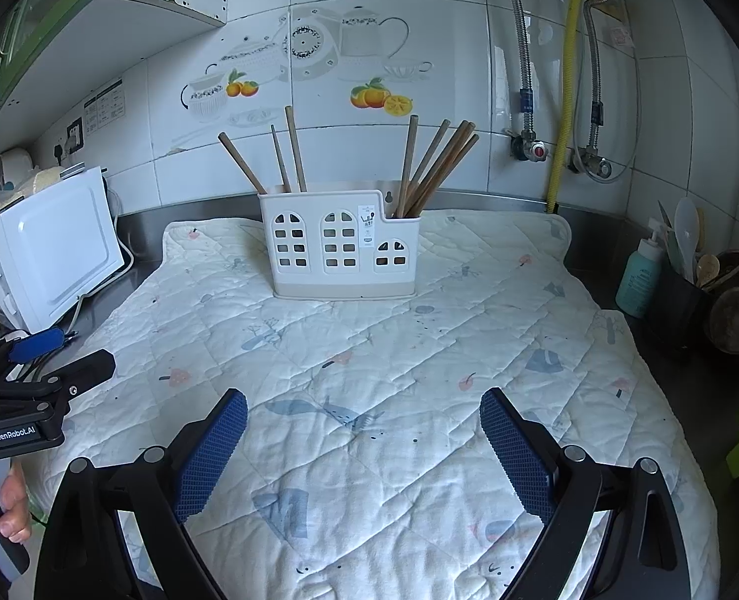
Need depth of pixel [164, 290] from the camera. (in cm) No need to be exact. approx. 43 centimetres
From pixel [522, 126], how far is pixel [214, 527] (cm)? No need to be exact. approx. 63 centimetres
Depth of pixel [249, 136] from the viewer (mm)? approx. 456 millimetres
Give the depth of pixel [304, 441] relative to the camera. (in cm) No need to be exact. approx. 22 centimetres
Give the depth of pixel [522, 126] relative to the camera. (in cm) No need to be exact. approx. 41 centimetres
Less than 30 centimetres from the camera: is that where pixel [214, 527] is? yes
